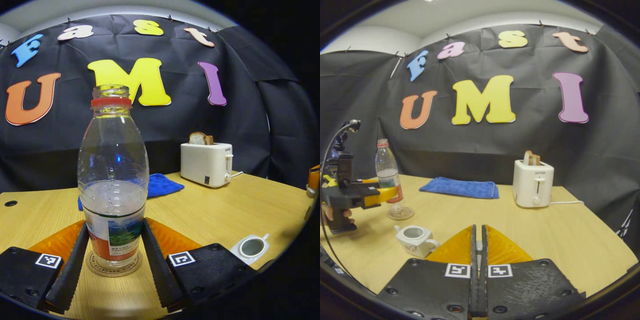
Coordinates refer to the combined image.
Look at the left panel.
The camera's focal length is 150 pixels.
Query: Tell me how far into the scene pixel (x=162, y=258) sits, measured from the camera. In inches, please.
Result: That's 2.8 in.
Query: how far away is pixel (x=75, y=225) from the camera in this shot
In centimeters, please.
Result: It's 10.4 cm away.
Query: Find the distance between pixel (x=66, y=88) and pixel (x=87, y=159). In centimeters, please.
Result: 57.2 cm or so.
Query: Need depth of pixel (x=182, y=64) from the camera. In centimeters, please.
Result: Roughly 60.5 cm.
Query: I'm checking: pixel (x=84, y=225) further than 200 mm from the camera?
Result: no
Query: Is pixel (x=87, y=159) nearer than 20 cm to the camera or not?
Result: yes
